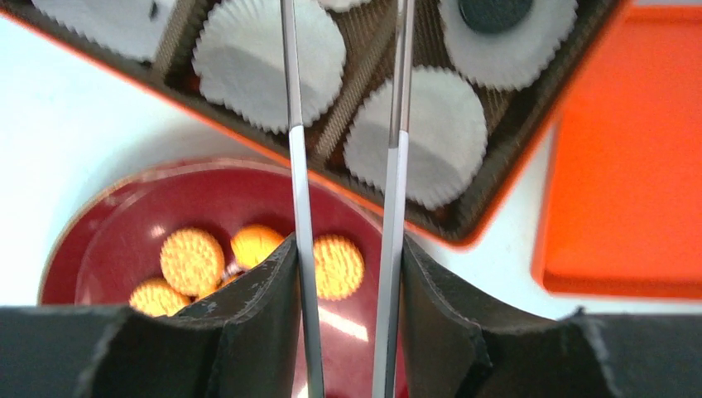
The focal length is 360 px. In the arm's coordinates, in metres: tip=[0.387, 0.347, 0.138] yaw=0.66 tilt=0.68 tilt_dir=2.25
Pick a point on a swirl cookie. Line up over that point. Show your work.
Swirl cookie: pixel (191, 250)
Where the gripper would land: (352, 206)
Offset right in the picture: about -0.119 m
Offset up in the picture: about -0.043 m
Picture right, in the arm's axes = (cos(yaw), sin(yaw)) = (cos(0.66), sin(0.66)) = (0.790, 0.613)
Picture up, in the arm's axes = (-sin(yaw), cos(yaw)) = (-0.613, 0.790)
Move = offset right * picture right + offset up * picture up = -0.119 * (0.790, 0.613) + (-0.043) * (-0.613, 0.790) = (-0.068, -0.107) m
New position = tip + move = (0.387, 0.347) + (-0.068, -0.107) = (0.319, 0.240) m
Length of the move = sqrt((-0.068)^2 + (-0.107)^2) = 0.127 m
Already lined up (within 0.02 m)? 0.127 >= 0.02, so no
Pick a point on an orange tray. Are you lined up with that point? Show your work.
Orange tray: pixel (617, 248)
Where the gripper would land: (352, 206)
Offset right in the picture: about 0.207 m
Offset up in the picture: about -0.047 m
Picture right, in the arm's axes = (cos(yaw), sin(yaw)) = (cos(0.66), sin(0.66)) = (0.790, 0.613)
Picture up, in the arm's axes = (-sin(yaw), cos(yaw)) = (-0.613, 0.790)
Move = offset right * picture right + offset up * picture up = 0.207 * (0.790, 0.613) + (-0.047) * (-0.613, 0.790) = (0.192, 0.090) m
New position = tip + move = (0.387, 0.347) + (0.192, 0.090) = (0.579, 0.437) m
Length of the move = sqrt(0.192^2 + 0.090^2) = 0.212 m
Lined up (within 0.02 m)? 0.212 >= 0.02, so no
